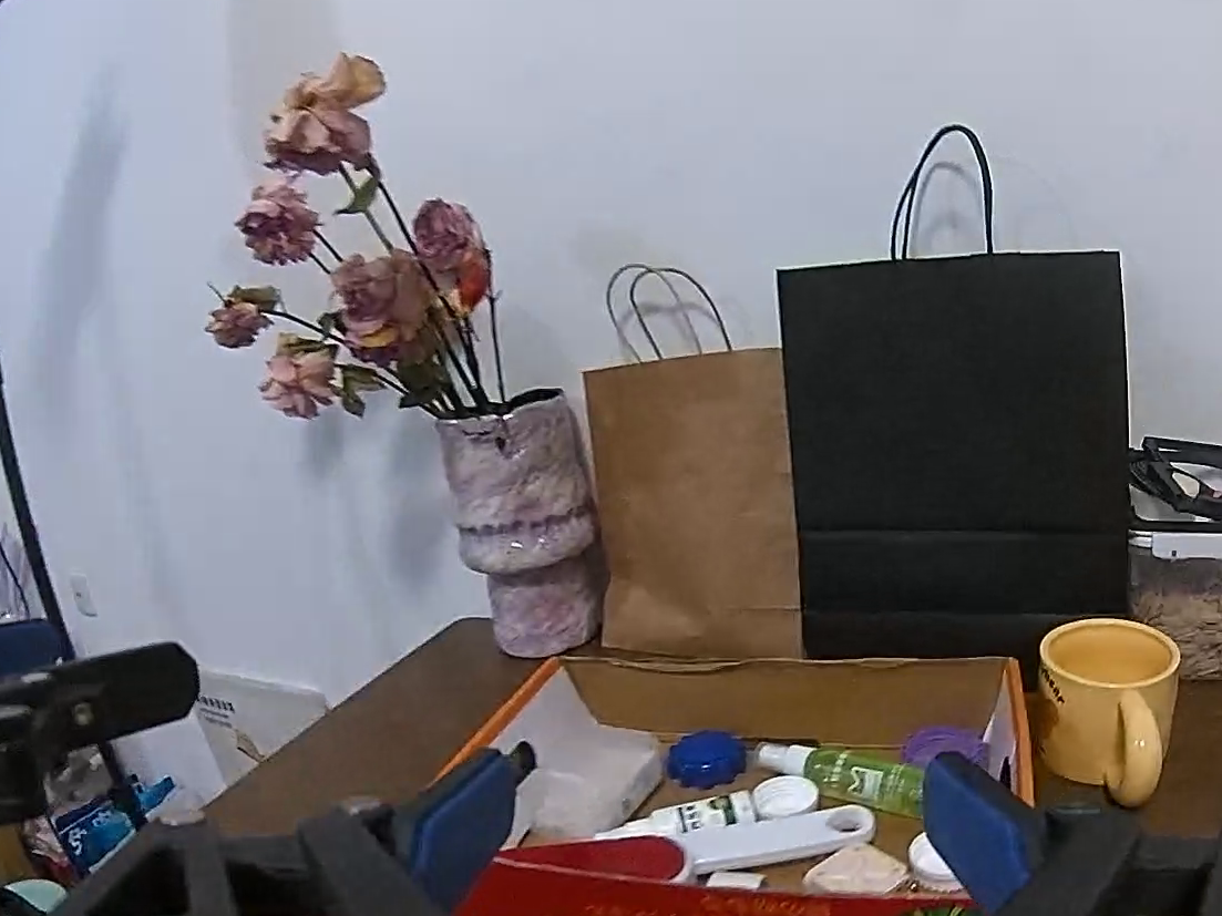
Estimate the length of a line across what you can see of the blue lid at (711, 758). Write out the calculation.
True span ≈ 5.8 cm
Edges: (665, 770), (747, 749)
Span in the image = √((747 − 665)² + (770 − 749)²) = 85 px
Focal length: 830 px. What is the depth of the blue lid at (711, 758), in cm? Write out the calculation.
Distance from the camera = focal length × true span ÷ span in the image = 830 × 5.8 ÷ 85 = 56.6 cm
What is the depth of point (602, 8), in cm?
63.0
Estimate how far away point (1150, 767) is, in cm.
41.7
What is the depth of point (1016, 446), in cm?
55.4
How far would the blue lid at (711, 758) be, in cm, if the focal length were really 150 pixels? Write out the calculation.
Distance from the camera = focal length × true span ÷ span in the image = 150 × 5.8 ÷ 85 = 10.2 cm
